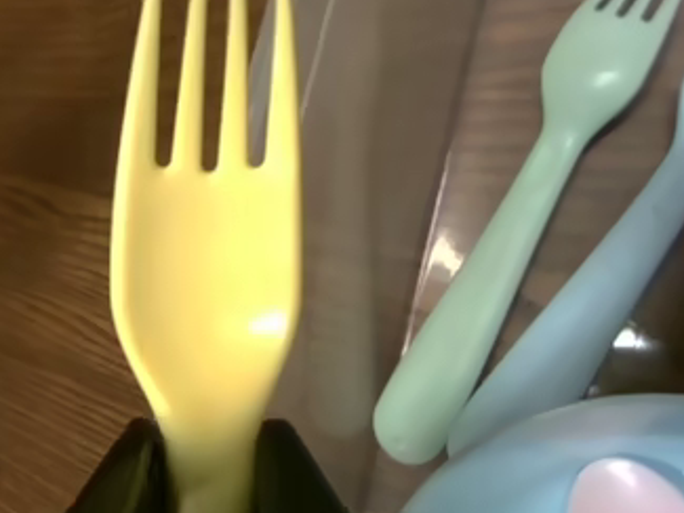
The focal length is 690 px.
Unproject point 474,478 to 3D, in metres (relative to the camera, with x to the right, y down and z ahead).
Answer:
(0.028, 0.050, 0.166)

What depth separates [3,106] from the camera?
317 millimetres

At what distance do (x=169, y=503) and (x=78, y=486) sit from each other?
0.201m

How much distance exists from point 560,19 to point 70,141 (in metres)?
0.203

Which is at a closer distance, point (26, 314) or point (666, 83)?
point (666, 83)

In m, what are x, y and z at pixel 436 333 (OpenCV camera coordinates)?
(0.026, 0.022, 0.209)

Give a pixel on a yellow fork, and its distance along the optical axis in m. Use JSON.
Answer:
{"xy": [209, 255], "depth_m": 0.092}

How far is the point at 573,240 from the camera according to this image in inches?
8.28

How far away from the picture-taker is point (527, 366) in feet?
0.643

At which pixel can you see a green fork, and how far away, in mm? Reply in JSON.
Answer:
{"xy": [527, 234], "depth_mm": 205}

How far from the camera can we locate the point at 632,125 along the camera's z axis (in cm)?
21.0

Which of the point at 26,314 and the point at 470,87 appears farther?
the point at 26,314

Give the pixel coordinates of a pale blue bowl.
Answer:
[548, 507]

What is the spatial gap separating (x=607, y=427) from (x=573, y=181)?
0.082 meters

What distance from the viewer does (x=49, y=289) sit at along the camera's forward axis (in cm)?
28.1

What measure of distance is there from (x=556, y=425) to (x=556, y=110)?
9.1cm

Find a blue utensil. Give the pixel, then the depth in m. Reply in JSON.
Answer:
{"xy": [621, 263], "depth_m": 0.197}

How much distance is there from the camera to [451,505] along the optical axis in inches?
6.61

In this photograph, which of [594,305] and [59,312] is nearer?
[594,305]

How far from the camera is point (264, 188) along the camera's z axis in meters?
0.096

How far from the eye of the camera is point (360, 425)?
219 mm
